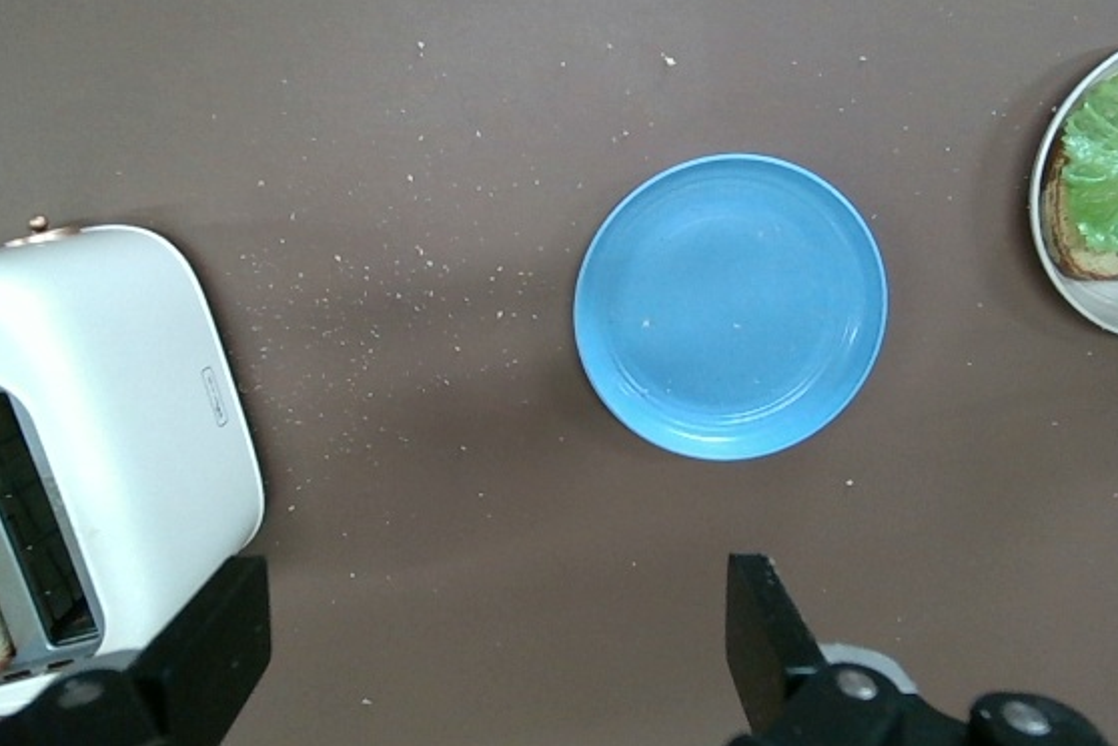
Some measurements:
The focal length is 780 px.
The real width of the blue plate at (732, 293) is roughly 198 millimeters.
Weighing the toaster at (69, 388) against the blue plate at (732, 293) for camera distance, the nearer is the toaster.
